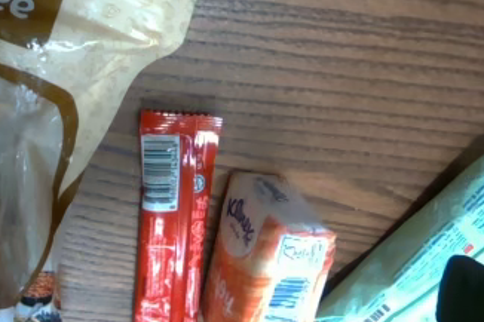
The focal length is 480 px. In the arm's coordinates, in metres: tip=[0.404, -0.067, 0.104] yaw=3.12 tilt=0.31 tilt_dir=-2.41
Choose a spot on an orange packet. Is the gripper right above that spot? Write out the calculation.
Orange packet: at (273, 251)
Where the gripper would land: (117, 129)
Gap right in the image ≈ 0.050 m
Gap up in the image ≈ -0.034 m
Image right, in the arm's axes = (cos(yaw), sin(yaw)) = (cos(3.12), sin(3.12)) = (-1.000, 0.022)
Image up, in the arm's axes = (-sin(yaw), cos(yaw)) = (-0.022, -1.000)
Move = gap right × image right + gap up × image up = 0.050 × (-1.000, 0.022) + (-0.034) × (-0.022, -1.000) = (-0.049, 0.035) m
Target = tip + move = (0.404, -0.067) + (-0.049, 0.035) = (0.355, -0.032) m
Length of the move = √((-0.049)² + 0.035²) = 0.060 m
Lined up (within 0.02 m)? 0.060 ≥ 0.02, so no
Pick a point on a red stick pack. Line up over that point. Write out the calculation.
Red stick pack: at (177, 134)
Where the gripper would land: (117, 129)
Gap right in the image ≈ 0.024 m
Gap up in the image ≈ -0.001 m
Image right, in the arm's axes = (cos(yaw), sin(yaw)) = (cos(3.12), sin(3.12)) = (-1.000, 0.022)
Image up, in the arm's axes = (-sin(yaw), cos(yaw)) = (-0.022, -1.000)
Move = gap right × image right + gap up × image up = 0.024 × (-1.000, 0.022) + (-0.001) × (-0.022, -1.000) = (-0.024, 0.002) m
Target = tip + move = (0.404, -0.067) + (-0.024, 0.002) = (0.380, -0.065) m
Length of the move = √((-0.024)² + 0.002²) = 0.024 m
Lined up to begin with (within 0.02 m)? 0.024 ≥ 0.02, so no
